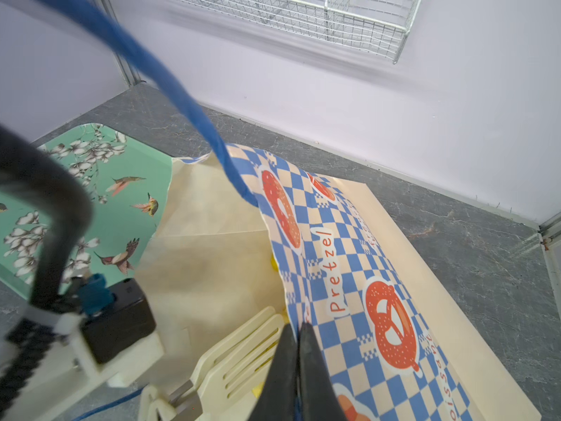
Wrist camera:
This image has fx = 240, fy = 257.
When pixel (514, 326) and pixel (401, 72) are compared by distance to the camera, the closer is pixel (514, 326).
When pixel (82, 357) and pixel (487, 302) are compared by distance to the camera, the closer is pixel (82, 357).
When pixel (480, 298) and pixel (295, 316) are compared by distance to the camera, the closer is pixel (295, 316).
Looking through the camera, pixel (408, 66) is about 42.8 centimetres away.
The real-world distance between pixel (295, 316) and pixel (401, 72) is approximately 51.0 centimetres.
